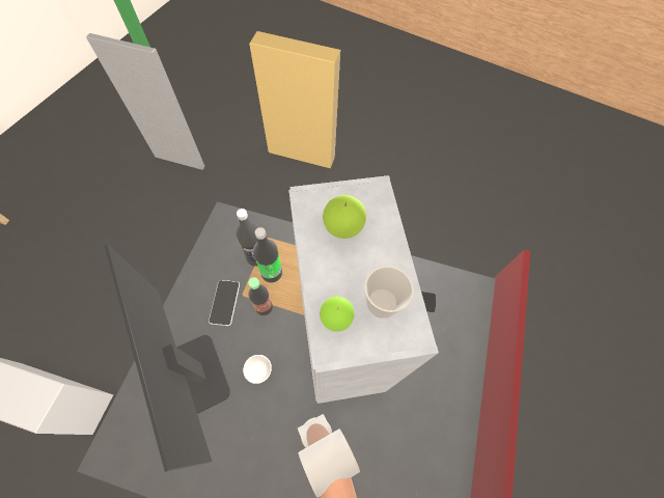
How much further from the camera does the bottle located at (267, 257) appear to be than the monitor located at (168, 369)?
=> 22.7 cm.
From where the camera is, is the cup located at (388, 291) the more distant one compared to pixel (605, 405)? Return a boolean.
=> False
For this image, determine the depth of the bowl located at (257, 368).
=> 122.4 cm.
Distance, the bowl located at (257, 368) to the monitor located at (168, 369)?
=> 32.6 cm.
Depth check: is pixel (231, 315) in front of pixel (342, 463) from the camera's point of view? Return a boolean.
=> False
Pixel (469, 339) or pixel (126, 340): which one is nearer the camera?
=> Pixel (469, 339).
Depth to pixel (156, 300), please.
=> 112.3 cm.
How far away does pixel (261, 230) sit from the point where this was shot?
=> 110.8 cm.
